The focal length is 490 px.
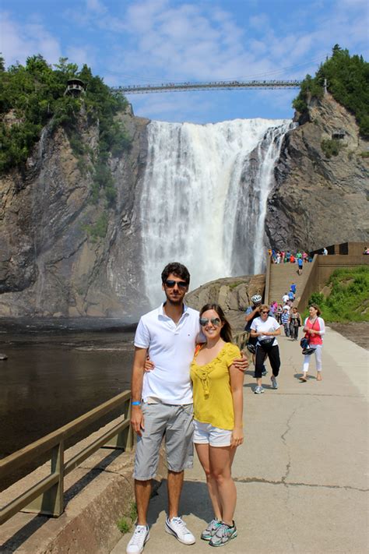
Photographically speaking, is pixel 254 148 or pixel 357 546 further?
pixel 254 148

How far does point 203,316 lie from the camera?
158 inches

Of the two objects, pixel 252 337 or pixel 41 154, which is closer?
pixel 252 337

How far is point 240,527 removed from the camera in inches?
163

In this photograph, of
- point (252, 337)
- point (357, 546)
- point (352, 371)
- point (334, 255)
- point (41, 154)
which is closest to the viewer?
point (357, 546)

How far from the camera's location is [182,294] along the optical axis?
409cm

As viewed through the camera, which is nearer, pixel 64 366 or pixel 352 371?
pixel 352 371

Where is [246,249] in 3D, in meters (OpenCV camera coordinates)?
(6.61, -2.91, 51.88)

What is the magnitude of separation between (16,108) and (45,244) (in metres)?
15.1

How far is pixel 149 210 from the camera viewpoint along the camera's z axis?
185ft

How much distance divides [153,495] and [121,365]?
47.5 ft

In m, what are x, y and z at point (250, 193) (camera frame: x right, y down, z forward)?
(7.22, -9.14, 53.28)

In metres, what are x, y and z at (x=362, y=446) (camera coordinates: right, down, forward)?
(2.34, 2.23, 6.39)

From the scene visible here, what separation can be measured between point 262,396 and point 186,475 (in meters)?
4.57

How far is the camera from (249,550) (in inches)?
147

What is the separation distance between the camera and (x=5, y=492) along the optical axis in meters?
4.00

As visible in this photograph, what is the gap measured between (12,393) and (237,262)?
3932 centimetres

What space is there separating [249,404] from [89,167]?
155 feet

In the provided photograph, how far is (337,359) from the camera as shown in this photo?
49.5 feet

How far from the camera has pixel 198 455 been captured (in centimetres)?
406

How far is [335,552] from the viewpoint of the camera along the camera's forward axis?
147 inches

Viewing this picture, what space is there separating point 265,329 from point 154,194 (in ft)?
156

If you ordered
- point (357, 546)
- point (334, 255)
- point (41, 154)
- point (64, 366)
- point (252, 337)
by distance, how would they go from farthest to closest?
point (41, 154) → point (334, 255) → point (64, 366) → point (252, 337) → point (357, 546)
